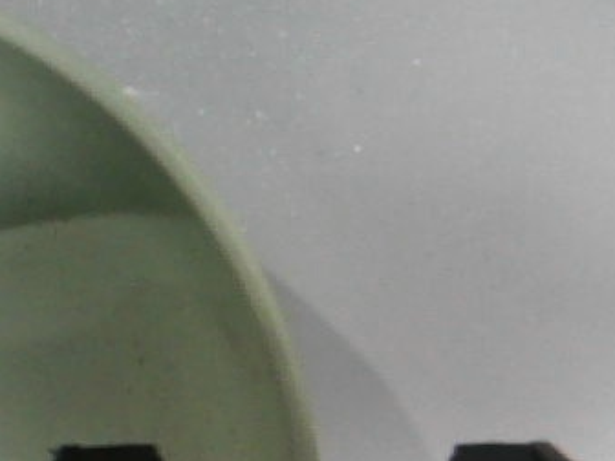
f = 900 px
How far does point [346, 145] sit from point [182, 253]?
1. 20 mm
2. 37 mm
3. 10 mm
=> 2
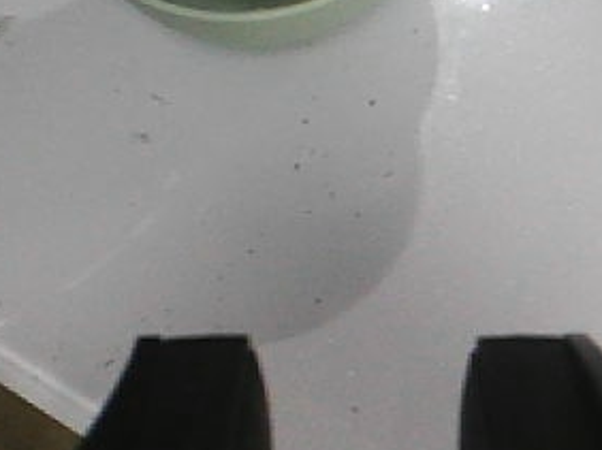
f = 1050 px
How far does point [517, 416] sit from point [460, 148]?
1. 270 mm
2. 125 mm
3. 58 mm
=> 1
